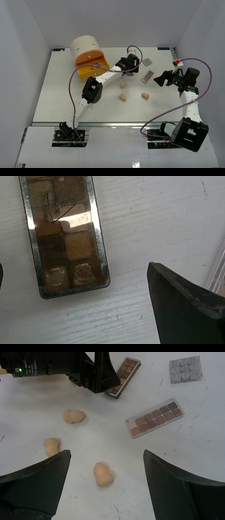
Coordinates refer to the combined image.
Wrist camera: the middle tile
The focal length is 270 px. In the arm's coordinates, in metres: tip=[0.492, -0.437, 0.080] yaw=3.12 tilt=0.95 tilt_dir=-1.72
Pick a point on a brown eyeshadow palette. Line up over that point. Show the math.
Brown eyeshadow palette: pixel (59, 204)
Spot straight below the gripper: (65, 264)
Gap right in the picture ≈ -0.005 m
Gap up in the picture ≈ 0.044 m
Picture right, in the arm's axes = (cos(yaw), sin(yaw)) = (cos(3.12), sin(3.12)) = (-1.000, 0.022)
Picture up, in the arm's axes = (-sin(yaw), cos(yaw)) = (-0.022, -1.000)
Move = gap right × picture right + gap up × picture up = -0.005 × (-1.000, 0.022) + 0.044 × (-0.022, -1.000) = (0.004, -0.044) m
New position = tip + move = (0.492, -0.437) + (0.004, -0.044) = (0.496, -0.481) m
Length of the move = √(0.004² + (-0.044)²) = 0.044 m
Already lined up (within 0.02 m)? 0.044 ≥ 0.02, so no
